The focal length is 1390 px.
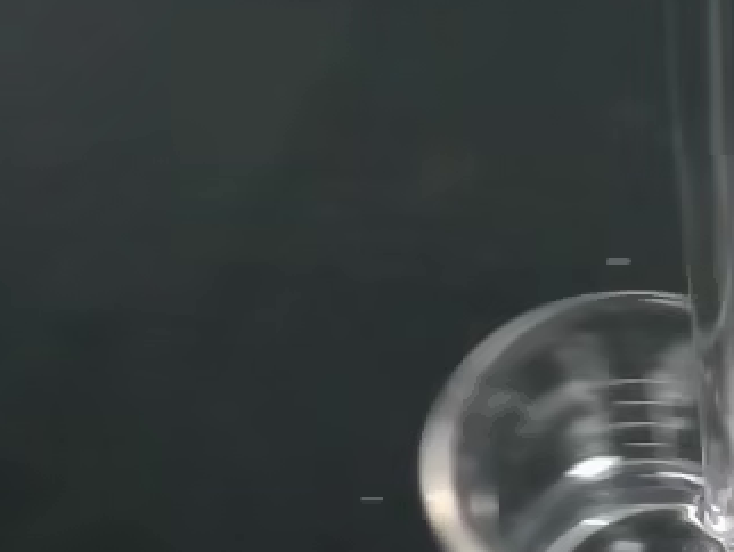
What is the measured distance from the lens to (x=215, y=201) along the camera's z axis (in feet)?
1.449

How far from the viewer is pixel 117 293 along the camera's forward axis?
42.8 cm

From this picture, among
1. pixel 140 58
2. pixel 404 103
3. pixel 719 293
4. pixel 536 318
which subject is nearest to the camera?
pixel 536 318

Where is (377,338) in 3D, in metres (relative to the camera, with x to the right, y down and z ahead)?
(0.003, 0.018, 0.394)

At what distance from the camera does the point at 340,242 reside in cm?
41.9

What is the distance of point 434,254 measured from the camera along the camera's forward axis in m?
0.407

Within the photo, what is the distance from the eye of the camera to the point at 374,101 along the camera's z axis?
45.1 centimetres

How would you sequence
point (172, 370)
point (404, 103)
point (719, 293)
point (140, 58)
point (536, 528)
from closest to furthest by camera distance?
point (536, 528) → point (719, 293) → point (172, 370) → point (404, 103) → point (140, 58)

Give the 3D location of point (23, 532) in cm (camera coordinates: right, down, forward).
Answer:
(-9.2, 6.9, 38.4)

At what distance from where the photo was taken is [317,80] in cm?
46.4

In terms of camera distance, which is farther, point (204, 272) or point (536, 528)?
point (204, 272)

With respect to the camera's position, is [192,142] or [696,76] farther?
[192,142]

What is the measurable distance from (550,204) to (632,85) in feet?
0.170

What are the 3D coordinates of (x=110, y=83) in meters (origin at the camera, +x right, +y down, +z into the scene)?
(-0.088, -0.066, 0.487)

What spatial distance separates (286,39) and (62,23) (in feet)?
0.292

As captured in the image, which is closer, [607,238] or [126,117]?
[607,238]

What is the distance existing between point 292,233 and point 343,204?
1.8cm

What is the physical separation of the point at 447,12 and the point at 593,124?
0.076 m

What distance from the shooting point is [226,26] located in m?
0.491

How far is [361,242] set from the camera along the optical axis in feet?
1.367

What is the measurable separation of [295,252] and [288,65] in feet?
0.268

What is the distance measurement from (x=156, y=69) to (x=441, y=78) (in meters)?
0.103

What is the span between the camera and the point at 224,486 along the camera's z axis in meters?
0.377
